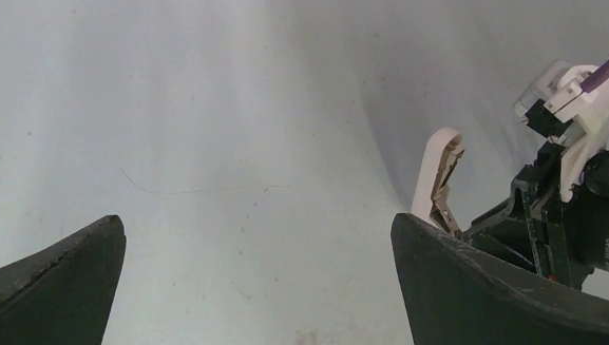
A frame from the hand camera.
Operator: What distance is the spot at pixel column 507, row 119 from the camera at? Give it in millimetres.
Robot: 569 mm
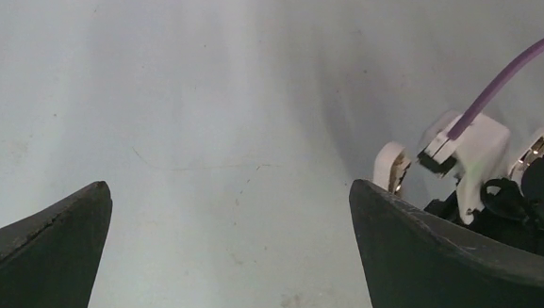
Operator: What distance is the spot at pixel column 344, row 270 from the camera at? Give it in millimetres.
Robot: 417 mm
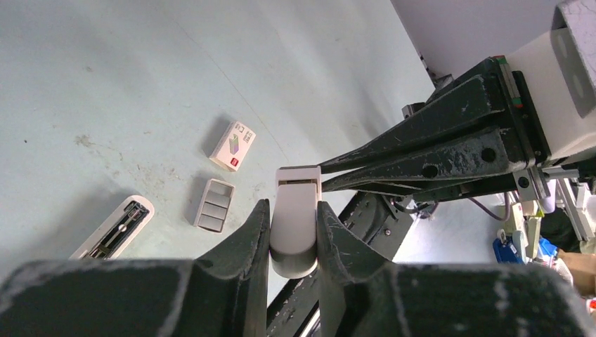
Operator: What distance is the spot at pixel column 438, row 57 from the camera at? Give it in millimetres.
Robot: 705 mm
